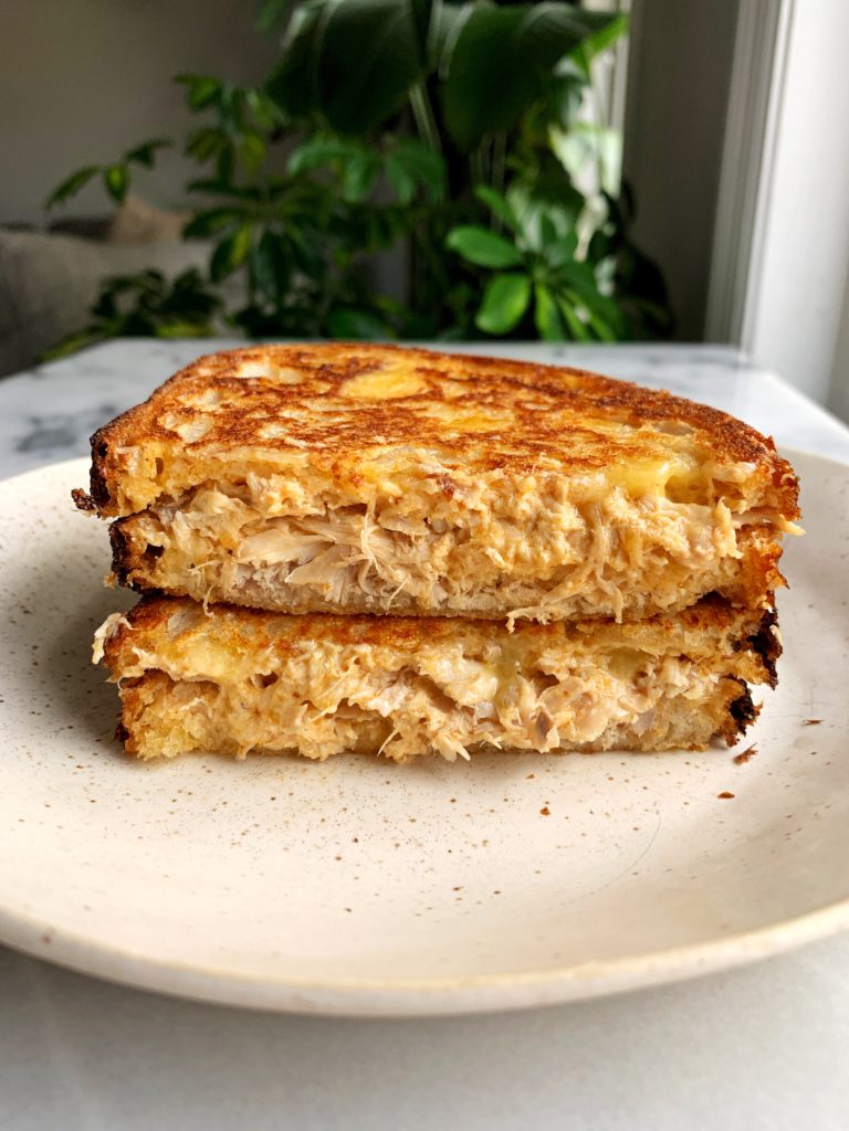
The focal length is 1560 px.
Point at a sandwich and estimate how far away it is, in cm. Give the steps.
Pixel: (437, 490)
Edge pixels: (92, 468), (794, 508)
Span in pixels = sqrt((794 - 92)^2 + (508 - 468)^2) = 703 px
Real span: about 12.5 cm
Distance = focal length * real span / span in pixels = 1560 * 12.5 / 703 = 27.7 cm
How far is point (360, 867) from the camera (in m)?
0.252
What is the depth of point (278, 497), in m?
0.270
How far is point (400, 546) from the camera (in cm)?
27.6
